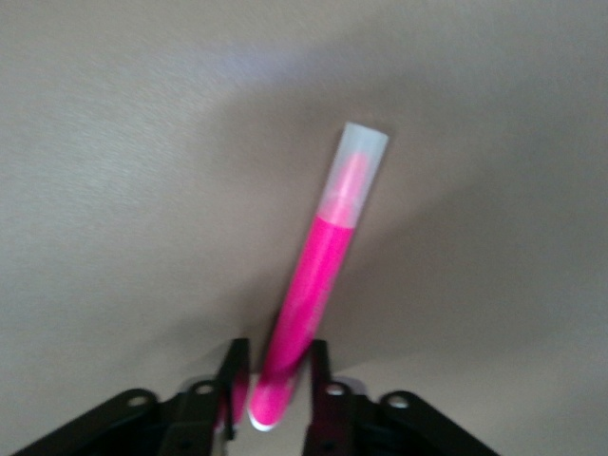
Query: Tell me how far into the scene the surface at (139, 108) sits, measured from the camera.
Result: 133 mm
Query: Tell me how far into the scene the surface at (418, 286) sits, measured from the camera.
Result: 156 mm
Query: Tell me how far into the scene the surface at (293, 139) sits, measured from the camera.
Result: 138 mm
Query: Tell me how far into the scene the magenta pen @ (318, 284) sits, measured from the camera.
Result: 143 mm
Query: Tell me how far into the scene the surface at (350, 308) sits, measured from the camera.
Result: 158 mm
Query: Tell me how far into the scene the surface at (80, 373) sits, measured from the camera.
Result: 163 mm
